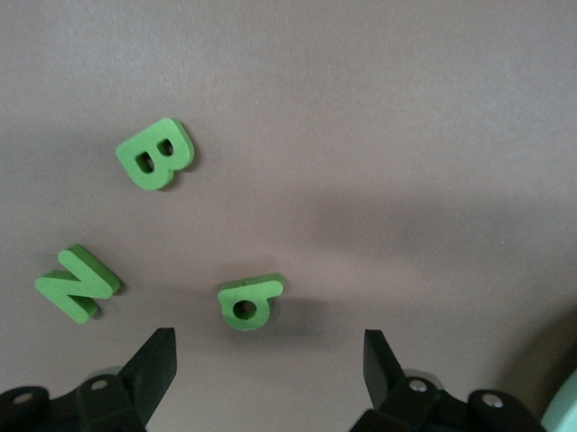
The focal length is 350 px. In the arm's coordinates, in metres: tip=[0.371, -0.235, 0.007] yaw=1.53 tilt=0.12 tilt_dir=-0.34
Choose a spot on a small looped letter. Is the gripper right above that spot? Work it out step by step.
Small looped letter: at (250, 301)
Where the gripper would land: (272, 331)
Error right in the picture ≈ -0.011 m
Error up in the picture ≈ 0.018 m
Picture right, in the arm's axes = (cos(yaw), sin(yaw)) = (cos(1.53), sin(1.53)) = (0.041, 0.999)
Picture up, in the arm's axes = (-sin(yaw), cos(yaw)) = (-0.999, 0.041)
Move = error right × picture right + error up × picture up = -0.011 × (0.041, 0.999) + 0.018 × (-0.999, 0.041) = (-0.018, -0.010) m
Goal = tip + move = (0.371, -0.235) + (-0.018, -0.010) = (0.353, -0.245) m
Length of the move = √((-0.018)² + (-0.010)²) = 0.021 m
Lined up (within 0.02 m)? 0.021 ≥ 0.02, so no
